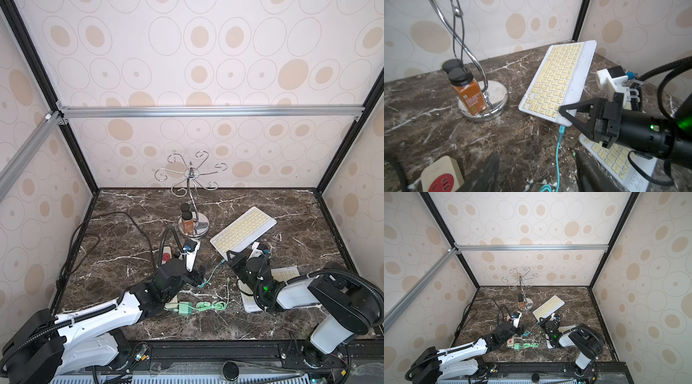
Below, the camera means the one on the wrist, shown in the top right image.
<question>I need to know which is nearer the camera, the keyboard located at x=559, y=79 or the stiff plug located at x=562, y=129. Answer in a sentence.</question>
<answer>That would be the stiff plug.</answer>
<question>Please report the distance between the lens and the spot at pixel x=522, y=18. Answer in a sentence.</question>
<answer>The depth is 52.3 centimeters.</answer>
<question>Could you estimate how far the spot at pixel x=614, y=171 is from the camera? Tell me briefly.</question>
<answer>Approximately 23.7 centimeters.</answer>
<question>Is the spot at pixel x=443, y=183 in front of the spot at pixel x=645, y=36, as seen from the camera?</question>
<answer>yes</answer>
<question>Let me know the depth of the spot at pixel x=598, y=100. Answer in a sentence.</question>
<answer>It's about 19.2 centimeters away.</answer>
